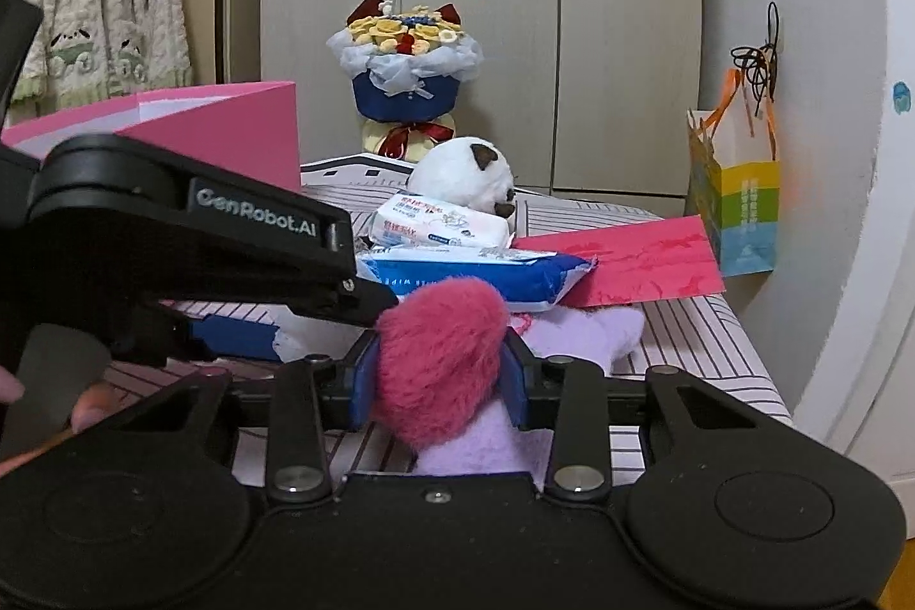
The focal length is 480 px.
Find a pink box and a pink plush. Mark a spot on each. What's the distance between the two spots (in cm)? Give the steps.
Pink box: at (242, 128), depth ≈ 31.8 cm
Pink plush: at (441, 339), depth ≈ 12.5 cm
Difference across the image ≈ 17.5 cm
Depth difference = 31.8 − 12.5 = 19.3 cm
Distance = √(difference across the image² + depth difference²) = √(17.5² + 19.3²) = 26.1 cm
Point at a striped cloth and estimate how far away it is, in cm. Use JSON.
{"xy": [697, 336], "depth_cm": 24.7}
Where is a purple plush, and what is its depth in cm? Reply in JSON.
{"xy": [552, 336], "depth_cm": 17.8}
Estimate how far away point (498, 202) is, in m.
0.330
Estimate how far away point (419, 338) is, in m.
0.126
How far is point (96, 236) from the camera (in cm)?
8.4
